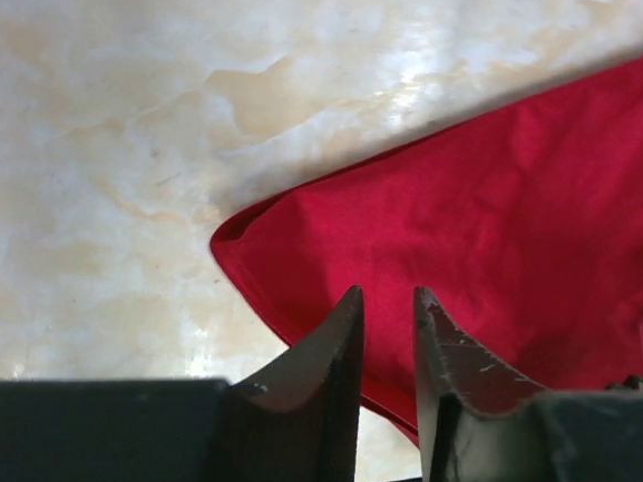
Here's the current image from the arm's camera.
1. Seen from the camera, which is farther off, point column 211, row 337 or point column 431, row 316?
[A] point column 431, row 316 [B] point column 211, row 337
[B]
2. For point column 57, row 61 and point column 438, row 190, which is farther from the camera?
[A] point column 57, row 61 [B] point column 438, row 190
[B]
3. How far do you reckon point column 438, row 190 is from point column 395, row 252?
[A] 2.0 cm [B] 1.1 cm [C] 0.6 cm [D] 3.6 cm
[D]
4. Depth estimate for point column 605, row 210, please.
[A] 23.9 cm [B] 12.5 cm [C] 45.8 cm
[A]
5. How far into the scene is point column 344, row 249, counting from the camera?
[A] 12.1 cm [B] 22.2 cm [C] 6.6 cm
[B]
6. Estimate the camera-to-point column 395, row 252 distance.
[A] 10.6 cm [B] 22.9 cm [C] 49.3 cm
[B]
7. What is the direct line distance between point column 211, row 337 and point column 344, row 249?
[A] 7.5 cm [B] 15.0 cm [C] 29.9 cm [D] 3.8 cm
[A]
